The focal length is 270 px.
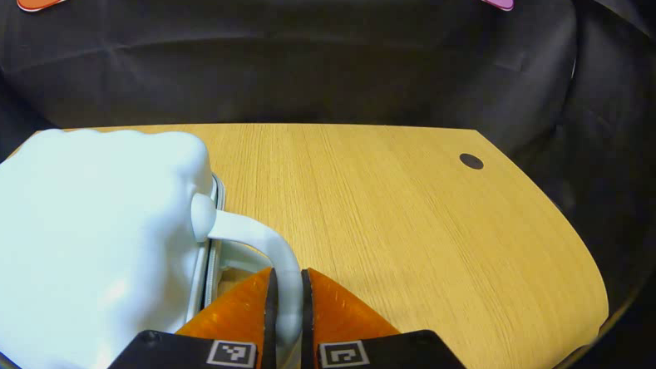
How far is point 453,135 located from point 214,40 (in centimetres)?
52.8

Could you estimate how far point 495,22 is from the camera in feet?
1.250

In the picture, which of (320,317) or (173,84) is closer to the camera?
(320,317)

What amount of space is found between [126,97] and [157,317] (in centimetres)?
49.2

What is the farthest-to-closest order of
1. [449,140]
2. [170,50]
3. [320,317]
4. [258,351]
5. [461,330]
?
[449,140], [170,50], [461,330], [320,317], [258,351]

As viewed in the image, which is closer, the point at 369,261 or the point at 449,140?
the point at 369,261

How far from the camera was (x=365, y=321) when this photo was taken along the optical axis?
9.3cm

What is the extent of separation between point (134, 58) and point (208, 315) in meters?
0.490

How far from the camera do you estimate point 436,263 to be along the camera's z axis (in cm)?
27.2

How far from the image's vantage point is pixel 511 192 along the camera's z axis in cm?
39.7

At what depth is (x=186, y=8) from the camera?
0.289 metres

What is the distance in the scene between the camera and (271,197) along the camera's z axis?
327 mm

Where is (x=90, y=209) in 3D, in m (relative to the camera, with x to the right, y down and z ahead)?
(-0.121, 0.019, 0.095)

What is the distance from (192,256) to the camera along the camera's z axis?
0.128 meters

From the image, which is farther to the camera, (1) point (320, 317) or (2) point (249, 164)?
(2) point (249, 164)

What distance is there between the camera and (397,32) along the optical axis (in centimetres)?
39.0

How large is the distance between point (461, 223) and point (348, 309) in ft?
0.932

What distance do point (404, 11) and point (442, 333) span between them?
53.2 cm

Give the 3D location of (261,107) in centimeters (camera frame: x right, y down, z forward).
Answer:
(-12.3, -16.3, 46.1)

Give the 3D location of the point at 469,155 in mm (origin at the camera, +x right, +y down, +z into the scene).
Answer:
(286, -58, 474)

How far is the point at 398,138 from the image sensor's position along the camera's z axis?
490 millimetres

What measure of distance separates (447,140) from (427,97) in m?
0.111

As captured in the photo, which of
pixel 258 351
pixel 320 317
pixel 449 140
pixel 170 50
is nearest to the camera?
pixel 258 351
